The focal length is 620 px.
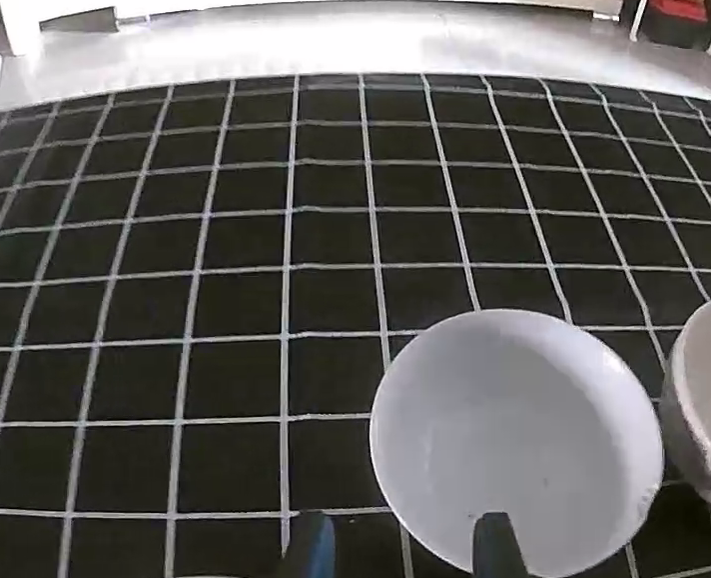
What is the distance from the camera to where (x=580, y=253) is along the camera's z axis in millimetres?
356

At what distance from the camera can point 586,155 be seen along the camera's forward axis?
1.388 ft

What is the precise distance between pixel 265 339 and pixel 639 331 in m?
0.206

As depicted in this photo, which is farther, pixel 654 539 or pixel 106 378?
pixel 106 378

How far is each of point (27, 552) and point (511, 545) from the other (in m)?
0.231

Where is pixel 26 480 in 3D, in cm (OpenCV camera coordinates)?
(-16.0, 8.6, 25.2)

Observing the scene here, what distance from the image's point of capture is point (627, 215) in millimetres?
382

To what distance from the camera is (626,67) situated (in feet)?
4.707

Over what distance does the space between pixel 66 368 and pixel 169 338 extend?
0.058 metres

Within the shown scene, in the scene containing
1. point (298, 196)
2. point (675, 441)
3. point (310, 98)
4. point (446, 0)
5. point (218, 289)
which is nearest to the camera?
point (675, 441)

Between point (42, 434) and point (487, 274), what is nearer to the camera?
point (42, 434)

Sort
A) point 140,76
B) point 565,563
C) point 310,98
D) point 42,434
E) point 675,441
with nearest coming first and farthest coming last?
point 565,563, point 675,441, point 42,434, point 310,98, point 140,76

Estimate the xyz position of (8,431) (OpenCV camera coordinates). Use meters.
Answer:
(-0.177, 0.066, 0.268)

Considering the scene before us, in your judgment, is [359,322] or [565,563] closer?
[565,563]

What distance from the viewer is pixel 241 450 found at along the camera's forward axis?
0.879 feet

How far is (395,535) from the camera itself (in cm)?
24.3

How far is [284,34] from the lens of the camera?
142.3 centimetres

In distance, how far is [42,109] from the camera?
1.488 ft

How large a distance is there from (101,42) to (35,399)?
4.773ft

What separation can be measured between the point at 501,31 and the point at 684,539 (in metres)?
1.504

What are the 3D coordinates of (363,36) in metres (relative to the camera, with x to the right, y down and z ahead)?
(0.013, -0.626, 1.424)

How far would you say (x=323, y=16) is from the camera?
1.494 m

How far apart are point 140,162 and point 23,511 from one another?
0.247 meters
